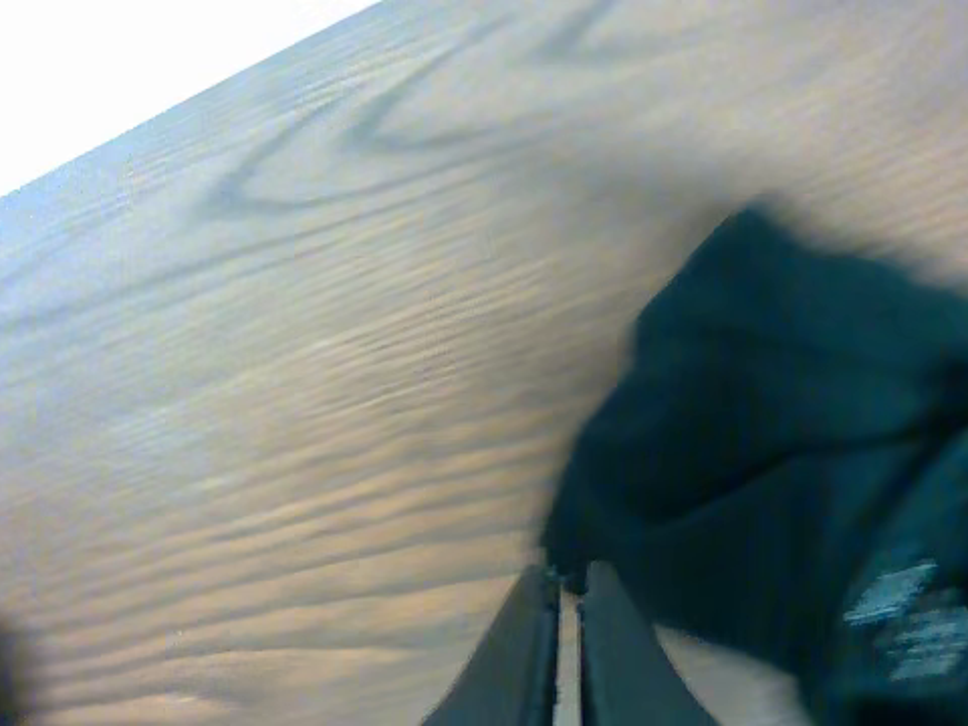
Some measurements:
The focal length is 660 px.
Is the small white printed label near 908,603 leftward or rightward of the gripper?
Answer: Right.
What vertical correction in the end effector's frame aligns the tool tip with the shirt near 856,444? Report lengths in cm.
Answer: Down 4.1 centimetres.
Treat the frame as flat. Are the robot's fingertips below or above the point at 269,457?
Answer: Below.
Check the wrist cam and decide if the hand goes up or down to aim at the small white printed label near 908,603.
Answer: Down.
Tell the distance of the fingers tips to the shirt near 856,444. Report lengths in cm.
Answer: 14.6 centimetres.
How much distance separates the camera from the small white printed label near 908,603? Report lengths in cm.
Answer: 18.7 centimetres.
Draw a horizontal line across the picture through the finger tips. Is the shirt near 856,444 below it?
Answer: No.
